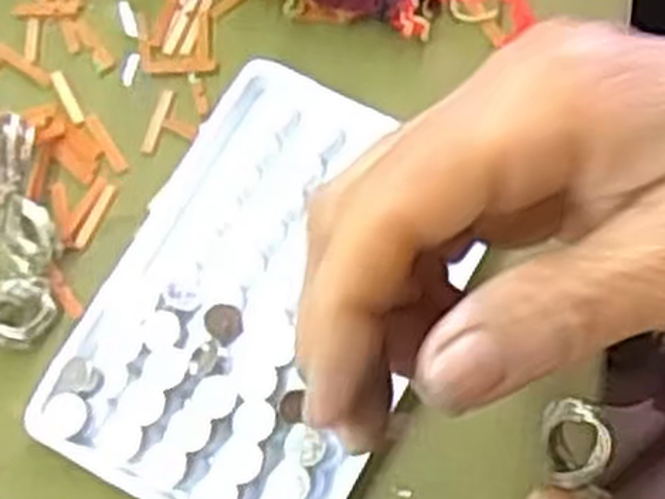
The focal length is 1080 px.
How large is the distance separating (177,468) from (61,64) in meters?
0.14

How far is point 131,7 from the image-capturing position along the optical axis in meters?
0.36

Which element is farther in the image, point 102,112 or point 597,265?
point 102,112

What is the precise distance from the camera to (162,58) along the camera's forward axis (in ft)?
1.17

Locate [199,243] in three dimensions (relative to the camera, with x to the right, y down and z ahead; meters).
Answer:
(-0.039, -0.002, 0.329)

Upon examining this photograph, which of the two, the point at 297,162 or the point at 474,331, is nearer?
the point at 474,331

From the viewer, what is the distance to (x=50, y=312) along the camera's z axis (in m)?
0.33

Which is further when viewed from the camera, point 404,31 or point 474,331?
point 404,31

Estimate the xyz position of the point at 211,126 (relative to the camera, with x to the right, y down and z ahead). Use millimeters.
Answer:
(-37, -38, 341)

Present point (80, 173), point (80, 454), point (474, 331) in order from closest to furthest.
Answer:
point (474, 331), point (80, 454), point (80, 173)

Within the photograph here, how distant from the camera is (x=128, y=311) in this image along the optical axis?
0.32 meters

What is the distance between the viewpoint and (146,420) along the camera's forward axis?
305 mm

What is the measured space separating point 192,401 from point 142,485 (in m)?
0.03

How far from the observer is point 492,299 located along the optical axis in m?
0.19

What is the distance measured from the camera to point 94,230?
34.0cm

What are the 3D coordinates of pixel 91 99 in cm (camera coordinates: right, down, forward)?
(-7.5, -4.7, 35.4)

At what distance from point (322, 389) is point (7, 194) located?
0.17 meters

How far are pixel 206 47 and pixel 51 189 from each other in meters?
0.07

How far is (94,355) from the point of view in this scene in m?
0.32

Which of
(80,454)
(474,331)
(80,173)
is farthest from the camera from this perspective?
(80,173)

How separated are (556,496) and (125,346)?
0.15m

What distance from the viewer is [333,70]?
34.4cm

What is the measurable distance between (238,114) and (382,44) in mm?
50
